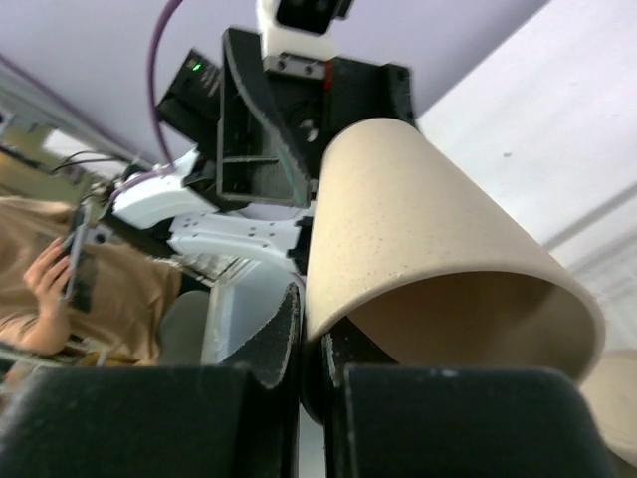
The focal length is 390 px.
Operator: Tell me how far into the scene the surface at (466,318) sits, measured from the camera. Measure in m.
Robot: 0.150 m or so.
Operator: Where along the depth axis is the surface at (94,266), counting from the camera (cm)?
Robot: The camera is 119.9 cm from the surface at (94,266).
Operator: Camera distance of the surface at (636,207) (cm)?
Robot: It's roughly 36.8 cm from the lens.
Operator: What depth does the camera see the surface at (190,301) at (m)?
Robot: Estimated at 1.219 m.
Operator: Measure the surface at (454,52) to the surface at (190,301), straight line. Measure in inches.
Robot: Best guess: 38.8 in.
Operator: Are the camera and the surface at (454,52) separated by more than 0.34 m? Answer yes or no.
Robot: Yes.
